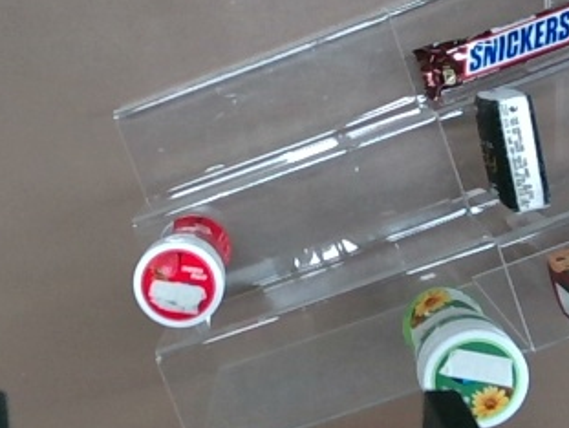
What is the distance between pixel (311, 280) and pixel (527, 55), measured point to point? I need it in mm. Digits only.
242
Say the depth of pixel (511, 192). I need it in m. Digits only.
0.453
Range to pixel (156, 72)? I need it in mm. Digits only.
567
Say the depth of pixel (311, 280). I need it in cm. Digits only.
59.6
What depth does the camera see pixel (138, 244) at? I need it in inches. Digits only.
23.6
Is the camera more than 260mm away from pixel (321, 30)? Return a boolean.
true
